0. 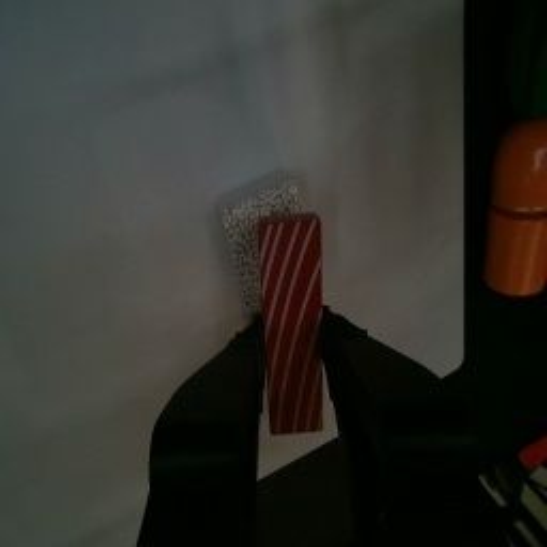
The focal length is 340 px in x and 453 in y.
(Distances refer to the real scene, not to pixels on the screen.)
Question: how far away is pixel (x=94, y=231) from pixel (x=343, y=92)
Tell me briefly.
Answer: Around 12.5 cm, point to point.

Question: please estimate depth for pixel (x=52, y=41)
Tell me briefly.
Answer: Close to 12.8 cm.

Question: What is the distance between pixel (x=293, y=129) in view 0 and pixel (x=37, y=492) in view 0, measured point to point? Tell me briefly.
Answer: Estimated: 20.3 cm.

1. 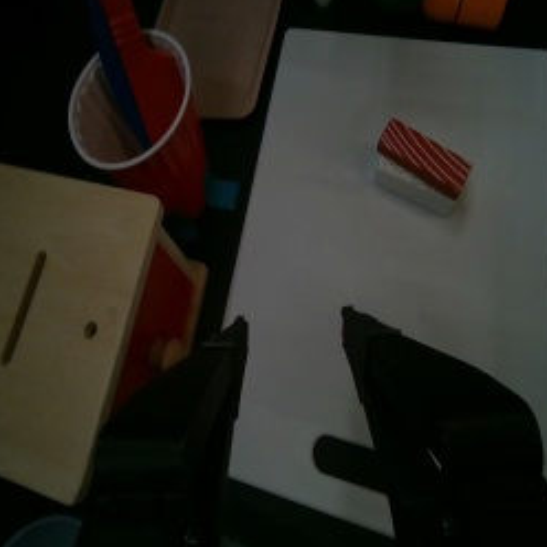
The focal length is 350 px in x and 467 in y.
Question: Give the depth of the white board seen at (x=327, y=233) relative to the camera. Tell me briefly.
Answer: 31.8 cm or so.

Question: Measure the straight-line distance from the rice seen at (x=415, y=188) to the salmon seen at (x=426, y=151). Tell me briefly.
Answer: About 2.5 cm apart.

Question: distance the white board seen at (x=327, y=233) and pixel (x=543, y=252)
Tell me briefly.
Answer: Straight line: 17.9 cm.

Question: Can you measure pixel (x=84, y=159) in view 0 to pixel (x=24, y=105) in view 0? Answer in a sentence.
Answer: My estimate is 2.5 cm.

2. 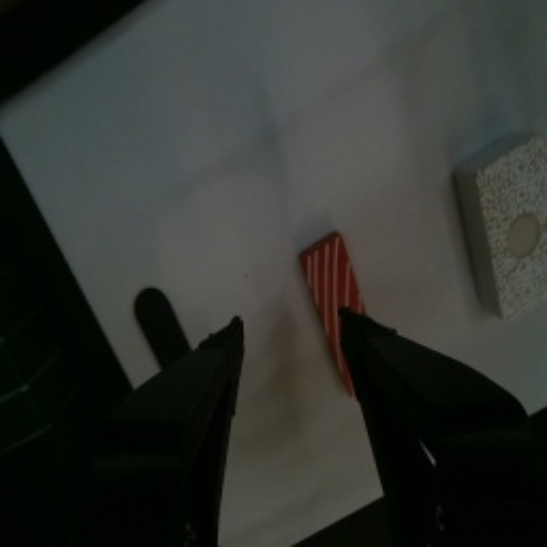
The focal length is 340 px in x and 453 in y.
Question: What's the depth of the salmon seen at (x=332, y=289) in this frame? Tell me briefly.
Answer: Roughly 18.7 cm.

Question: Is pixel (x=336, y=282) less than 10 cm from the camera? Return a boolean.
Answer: false

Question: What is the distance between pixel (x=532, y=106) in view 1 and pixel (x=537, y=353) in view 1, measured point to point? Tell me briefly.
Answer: Approximately 17.8 cm.

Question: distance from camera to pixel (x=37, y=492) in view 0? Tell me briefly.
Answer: Close to 18.6 cm.

